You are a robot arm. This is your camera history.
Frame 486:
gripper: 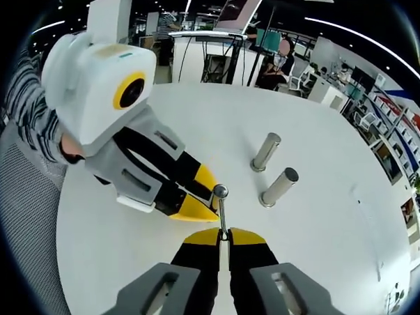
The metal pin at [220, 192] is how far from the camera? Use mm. 117 mm
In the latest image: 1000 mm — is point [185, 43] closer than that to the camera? No
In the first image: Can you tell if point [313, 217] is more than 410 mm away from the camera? No
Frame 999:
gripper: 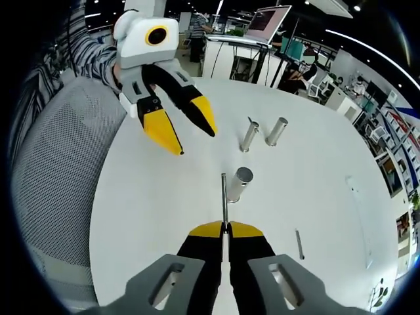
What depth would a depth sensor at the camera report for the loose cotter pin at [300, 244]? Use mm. 161 mm
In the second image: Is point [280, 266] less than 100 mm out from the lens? Yes
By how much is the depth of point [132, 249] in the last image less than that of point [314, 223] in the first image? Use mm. 42 mm
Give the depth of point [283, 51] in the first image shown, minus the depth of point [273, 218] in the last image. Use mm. 1137 mm
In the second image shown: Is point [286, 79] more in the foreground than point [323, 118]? No
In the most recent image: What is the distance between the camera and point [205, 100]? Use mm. 146 mm
